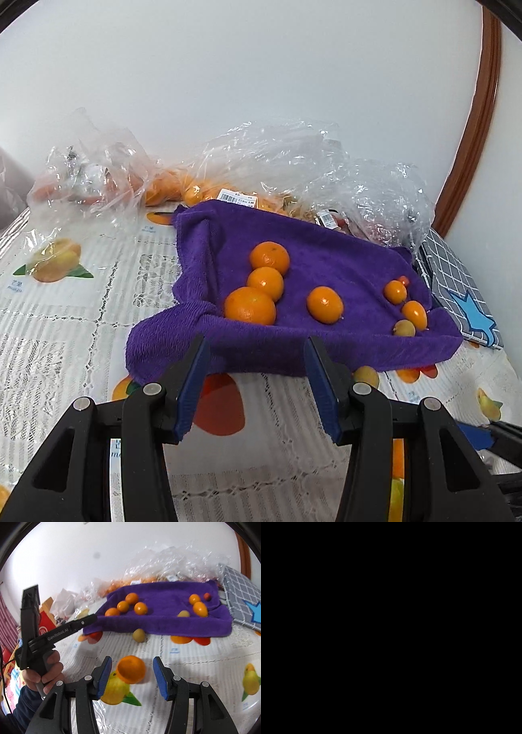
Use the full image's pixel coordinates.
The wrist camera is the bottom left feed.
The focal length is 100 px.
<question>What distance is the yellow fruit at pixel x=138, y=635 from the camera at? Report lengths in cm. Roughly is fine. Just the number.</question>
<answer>19</answer>
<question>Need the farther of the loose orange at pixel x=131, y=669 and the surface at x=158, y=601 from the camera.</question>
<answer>surface at x=158, y=601</answer>
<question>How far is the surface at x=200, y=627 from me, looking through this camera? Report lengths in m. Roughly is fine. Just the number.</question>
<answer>0.15</answer>
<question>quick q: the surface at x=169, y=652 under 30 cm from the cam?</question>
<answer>yes</answer>
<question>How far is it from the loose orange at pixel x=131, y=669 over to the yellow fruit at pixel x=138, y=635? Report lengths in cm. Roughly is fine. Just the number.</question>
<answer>8</answer>
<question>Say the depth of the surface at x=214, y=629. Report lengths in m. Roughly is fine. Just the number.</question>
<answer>0.14</answer>
